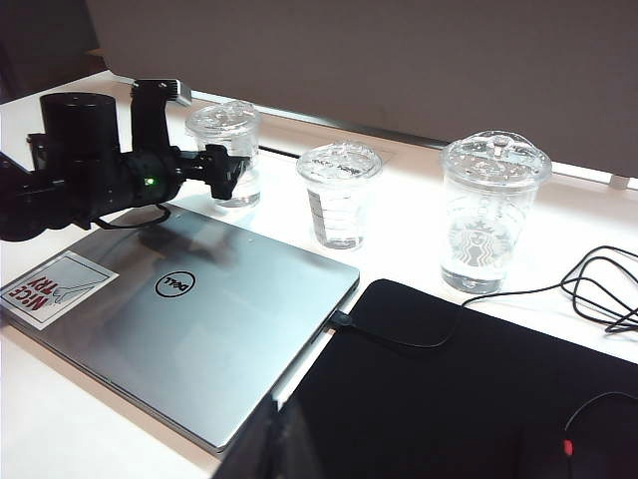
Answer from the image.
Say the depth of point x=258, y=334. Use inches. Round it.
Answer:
Point x=258, y=334 sits about 16 in away.
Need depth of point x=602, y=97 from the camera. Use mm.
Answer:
Depth: 586 mm.
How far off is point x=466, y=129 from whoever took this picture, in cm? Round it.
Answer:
The depth is 71 cm.
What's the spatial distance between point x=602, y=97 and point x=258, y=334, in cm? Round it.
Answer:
Best guess: 53 cm.
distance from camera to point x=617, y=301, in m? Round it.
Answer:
I'd say 0.46 m.
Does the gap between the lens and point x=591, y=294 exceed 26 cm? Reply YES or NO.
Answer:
YES
